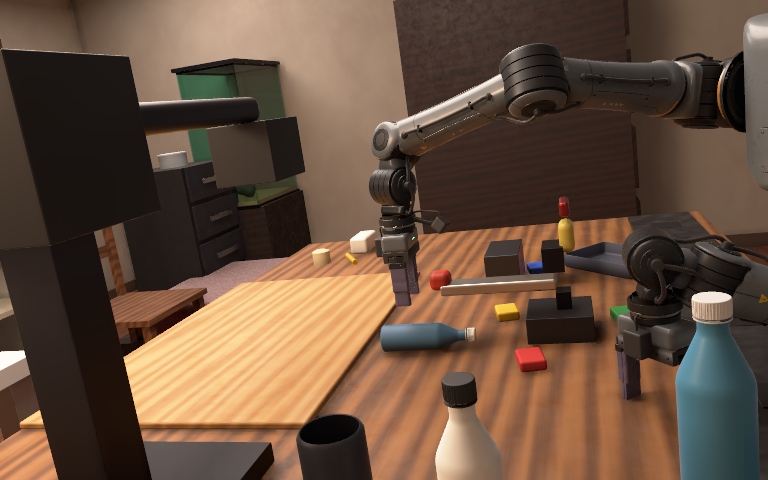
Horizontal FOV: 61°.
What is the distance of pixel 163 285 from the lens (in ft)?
13.35

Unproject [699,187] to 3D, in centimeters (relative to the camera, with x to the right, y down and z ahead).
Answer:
(208.8, -34.8, 430.7)

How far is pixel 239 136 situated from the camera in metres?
1.16

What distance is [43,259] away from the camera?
684mm

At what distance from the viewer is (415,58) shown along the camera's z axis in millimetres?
3975

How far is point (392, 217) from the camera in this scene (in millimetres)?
1186

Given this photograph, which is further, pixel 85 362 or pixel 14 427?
pixel 14 427

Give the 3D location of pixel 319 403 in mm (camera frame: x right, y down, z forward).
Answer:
(-104, 264, 1051)

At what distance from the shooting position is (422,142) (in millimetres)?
1138

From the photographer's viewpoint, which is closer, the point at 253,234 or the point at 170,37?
the point at 253,234

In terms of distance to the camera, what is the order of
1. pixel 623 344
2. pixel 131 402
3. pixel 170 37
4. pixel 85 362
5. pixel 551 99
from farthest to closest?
pixel 170 37, pixel 551 99, pixel 623 344, pixel 131 402, pixel 85 362

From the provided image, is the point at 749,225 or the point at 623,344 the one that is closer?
the point at 623,344

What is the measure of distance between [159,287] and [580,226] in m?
2.86

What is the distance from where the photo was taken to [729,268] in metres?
0.81

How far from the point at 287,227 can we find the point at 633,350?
3.99 meters

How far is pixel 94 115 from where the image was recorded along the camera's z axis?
26.73 inches

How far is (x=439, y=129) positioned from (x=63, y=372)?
68.1 cm

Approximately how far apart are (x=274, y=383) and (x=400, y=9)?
3242 mm

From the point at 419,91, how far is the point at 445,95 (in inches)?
6.47

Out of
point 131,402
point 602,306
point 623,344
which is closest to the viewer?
point 131,402

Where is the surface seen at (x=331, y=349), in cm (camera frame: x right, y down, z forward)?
(-10.3, 21.6, 128.2)

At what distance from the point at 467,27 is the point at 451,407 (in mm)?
3601

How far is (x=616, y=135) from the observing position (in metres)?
3.78
